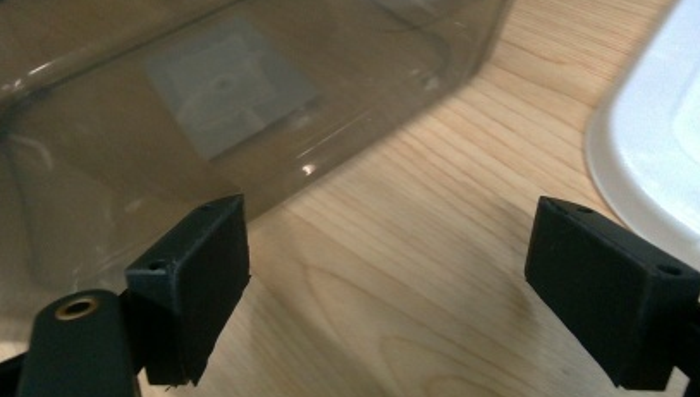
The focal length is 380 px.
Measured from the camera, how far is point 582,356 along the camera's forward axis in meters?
0.095

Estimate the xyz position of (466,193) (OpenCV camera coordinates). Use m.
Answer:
(0.038, -0.002, 0.122)

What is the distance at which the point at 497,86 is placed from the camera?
146 mm

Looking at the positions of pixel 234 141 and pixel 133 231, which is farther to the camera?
pixel 234 141

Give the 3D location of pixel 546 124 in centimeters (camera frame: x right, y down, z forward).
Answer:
(7.1, -2.7, 13.4)

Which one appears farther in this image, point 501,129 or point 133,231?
point 501,129

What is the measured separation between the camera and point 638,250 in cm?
6.4

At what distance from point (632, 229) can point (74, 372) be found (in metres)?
0.136

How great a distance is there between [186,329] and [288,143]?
0.083 m

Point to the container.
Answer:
[219,98]

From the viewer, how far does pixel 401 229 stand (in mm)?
118

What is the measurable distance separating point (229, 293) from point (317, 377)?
3.6cm

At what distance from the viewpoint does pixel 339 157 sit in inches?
5.26

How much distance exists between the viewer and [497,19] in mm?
166

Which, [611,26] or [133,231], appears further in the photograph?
[611,26]

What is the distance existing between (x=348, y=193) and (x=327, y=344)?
1.90 inches

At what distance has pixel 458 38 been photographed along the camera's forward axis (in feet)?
0.531

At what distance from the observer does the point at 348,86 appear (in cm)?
15.0
